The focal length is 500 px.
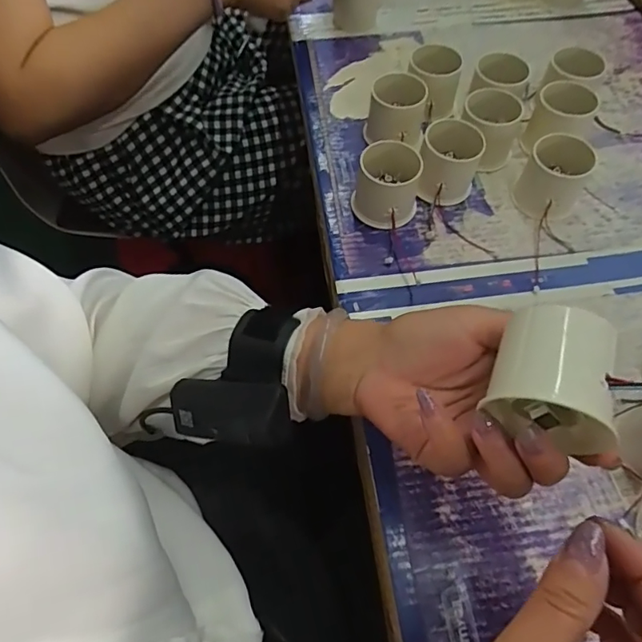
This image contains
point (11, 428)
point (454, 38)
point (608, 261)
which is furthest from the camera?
point (454, 38)

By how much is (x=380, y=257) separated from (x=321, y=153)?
13.8cm

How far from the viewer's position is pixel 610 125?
49.7 cm

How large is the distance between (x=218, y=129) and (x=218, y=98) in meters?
0.05

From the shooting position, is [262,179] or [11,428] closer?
[11,428]

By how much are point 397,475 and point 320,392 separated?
0.291 feet

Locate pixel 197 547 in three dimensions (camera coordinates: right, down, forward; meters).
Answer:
(-0.078, 0.143, 0.318)

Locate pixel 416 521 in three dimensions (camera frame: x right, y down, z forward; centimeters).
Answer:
(6.1, 12.8, 32.1)

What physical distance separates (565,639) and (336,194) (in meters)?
0.37

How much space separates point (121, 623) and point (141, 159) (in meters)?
0.54

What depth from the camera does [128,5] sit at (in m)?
0.46

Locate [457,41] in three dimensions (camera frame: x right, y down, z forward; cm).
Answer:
(15.7, -32.0, 57.9)

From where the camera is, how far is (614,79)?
1.770 feet

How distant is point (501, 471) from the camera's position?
0.23 metres

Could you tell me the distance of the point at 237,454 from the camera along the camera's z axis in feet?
1.33

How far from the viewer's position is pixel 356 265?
16.63 inches

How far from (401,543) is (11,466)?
0.22 m

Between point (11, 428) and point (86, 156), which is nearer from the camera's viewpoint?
point (11, 428)

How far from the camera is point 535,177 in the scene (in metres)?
0.43

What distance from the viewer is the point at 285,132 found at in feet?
2.17

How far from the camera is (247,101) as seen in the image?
0.65 m

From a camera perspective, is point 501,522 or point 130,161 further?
point 130,161

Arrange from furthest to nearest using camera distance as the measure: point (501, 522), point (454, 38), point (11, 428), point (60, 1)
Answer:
point (454, 38) > point (60, 1) > point (501, 522) > point (11, 428)
